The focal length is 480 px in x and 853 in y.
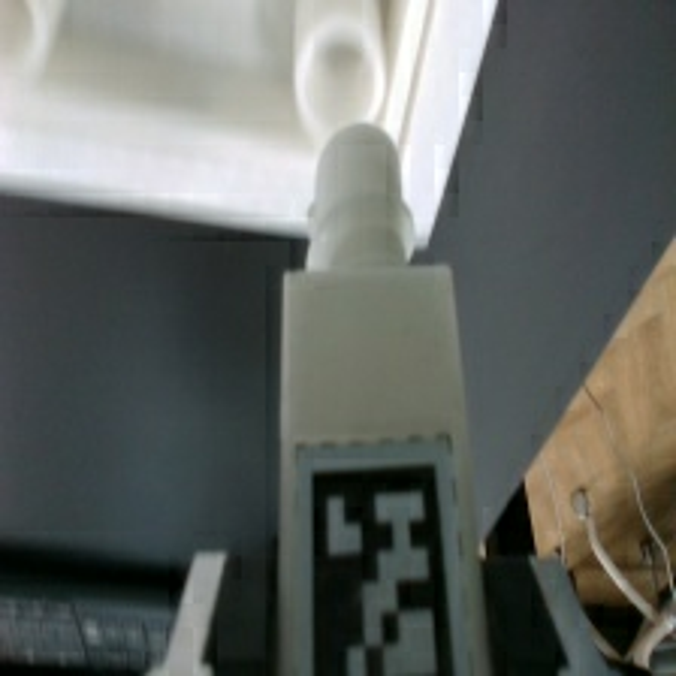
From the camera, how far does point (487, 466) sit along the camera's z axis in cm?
37.6

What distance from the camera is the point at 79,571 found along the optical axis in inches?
17.01

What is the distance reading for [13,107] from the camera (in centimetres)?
17.5

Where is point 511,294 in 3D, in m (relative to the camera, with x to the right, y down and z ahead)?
(0.099, -0.013, 0.281)

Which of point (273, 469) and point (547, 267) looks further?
point (273, 469)

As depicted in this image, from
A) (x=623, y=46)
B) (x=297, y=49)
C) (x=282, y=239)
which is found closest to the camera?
(x=297, y=49)

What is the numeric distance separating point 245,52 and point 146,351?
0.14 metres

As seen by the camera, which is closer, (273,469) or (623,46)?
(623,46)

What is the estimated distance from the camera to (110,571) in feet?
1.44

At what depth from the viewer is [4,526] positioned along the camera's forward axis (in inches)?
15.16

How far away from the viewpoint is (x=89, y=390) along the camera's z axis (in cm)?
30.4

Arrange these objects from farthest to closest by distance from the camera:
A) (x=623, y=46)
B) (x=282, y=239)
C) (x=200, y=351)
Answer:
1. (x=200, y=351)
2. (x=282, y=239)
3. (x=623, y=46)

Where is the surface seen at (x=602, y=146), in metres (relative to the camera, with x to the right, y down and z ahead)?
(0.126, -0.051, 0.232)

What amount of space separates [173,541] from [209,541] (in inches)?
1.20

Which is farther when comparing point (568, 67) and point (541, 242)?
point (541, 242)

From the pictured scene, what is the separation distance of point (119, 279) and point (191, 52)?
9.9 centimetres

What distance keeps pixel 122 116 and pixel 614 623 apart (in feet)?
10.77

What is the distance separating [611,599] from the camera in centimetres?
272.0

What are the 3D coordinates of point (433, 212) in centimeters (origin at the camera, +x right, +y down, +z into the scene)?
(3.9, -2.9, 20.4)

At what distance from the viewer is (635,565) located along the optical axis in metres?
2.51

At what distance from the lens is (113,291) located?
0.860ft

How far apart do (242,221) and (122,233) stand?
82mm

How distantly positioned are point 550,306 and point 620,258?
3.9 cm
